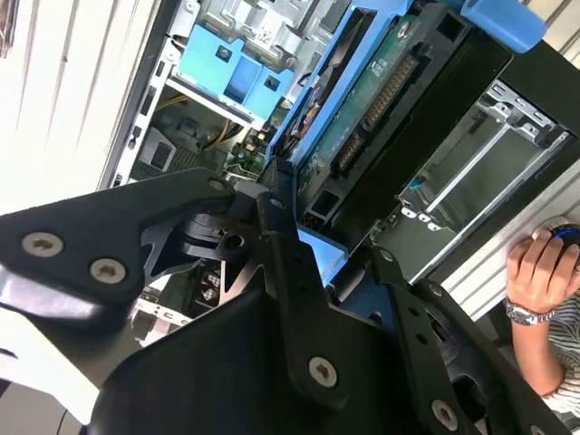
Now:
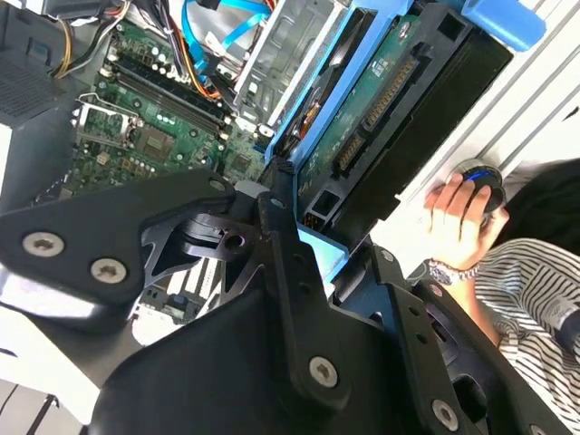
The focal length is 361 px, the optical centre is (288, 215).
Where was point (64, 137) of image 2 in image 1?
hidden
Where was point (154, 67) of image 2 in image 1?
hidden
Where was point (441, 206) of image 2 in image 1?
[531, 259]
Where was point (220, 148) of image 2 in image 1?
hidden
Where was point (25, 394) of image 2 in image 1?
hidden
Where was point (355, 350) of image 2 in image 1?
on the gripper
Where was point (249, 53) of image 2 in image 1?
hidden
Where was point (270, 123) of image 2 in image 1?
[427, 212]
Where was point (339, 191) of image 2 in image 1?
moved
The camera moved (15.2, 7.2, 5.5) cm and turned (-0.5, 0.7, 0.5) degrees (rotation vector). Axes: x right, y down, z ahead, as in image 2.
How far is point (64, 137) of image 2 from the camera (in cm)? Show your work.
Same point in image 1: hidden, so can't triangulate
Depth by eye ~ 43.6 cm
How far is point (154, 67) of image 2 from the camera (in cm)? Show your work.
Same point in image 1: hidden, so can't triangulate
Depth by eye ~ 40.4 cm
